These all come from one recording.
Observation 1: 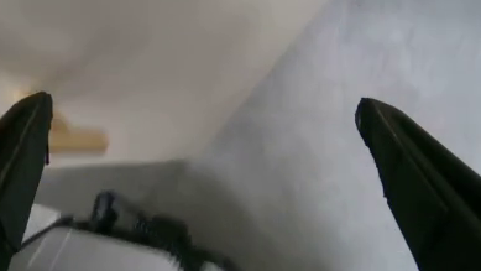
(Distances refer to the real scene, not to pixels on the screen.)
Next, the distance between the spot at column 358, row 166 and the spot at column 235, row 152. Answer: ~21 cm
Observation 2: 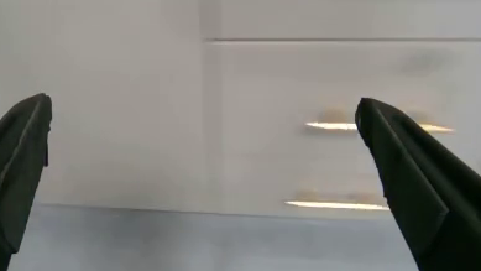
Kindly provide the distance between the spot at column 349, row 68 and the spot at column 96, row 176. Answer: ~45 cm
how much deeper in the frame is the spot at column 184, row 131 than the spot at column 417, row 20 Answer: ~14 cm
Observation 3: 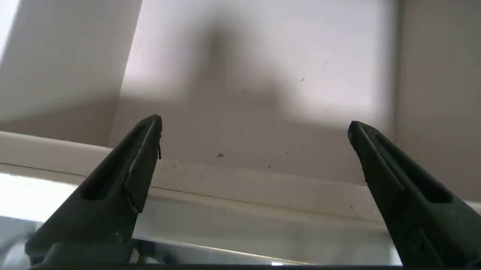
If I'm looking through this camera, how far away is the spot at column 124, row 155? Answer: ~10 cm
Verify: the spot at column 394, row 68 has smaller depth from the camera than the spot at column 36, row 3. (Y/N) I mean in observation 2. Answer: N
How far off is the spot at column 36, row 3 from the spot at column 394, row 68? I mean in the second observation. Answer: ~41 cm
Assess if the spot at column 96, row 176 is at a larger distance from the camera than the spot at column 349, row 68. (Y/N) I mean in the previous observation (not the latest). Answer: Y
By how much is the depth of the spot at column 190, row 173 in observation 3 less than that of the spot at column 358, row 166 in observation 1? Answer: 60 cm
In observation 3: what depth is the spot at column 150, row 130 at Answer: ~11 cm
